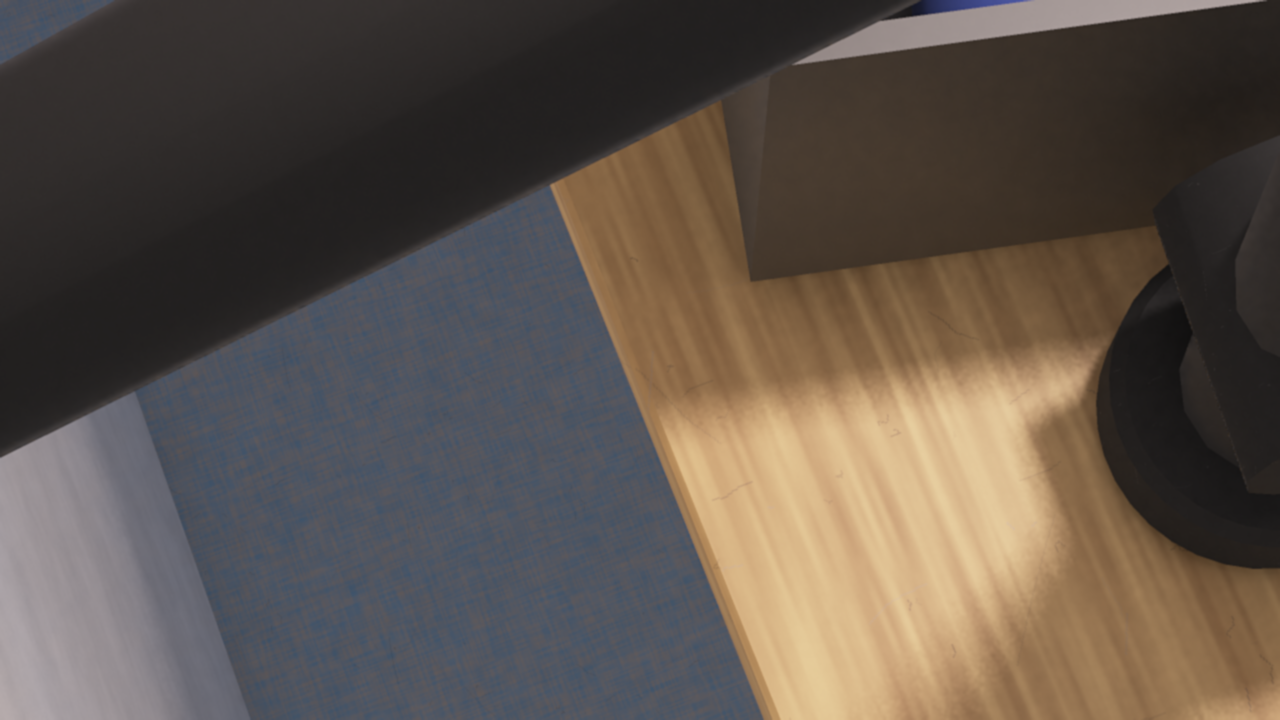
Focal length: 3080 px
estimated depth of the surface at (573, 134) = 17.2 in.
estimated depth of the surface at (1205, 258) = 31.1 in.
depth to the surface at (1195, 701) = 34.7 in.
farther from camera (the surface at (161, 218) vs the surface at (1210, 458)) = The surface at (1210, 458).
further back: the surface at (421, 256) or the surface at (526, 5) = The surface at (421, 256).
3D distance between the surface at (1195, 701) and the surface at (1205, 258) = 6.1 in.
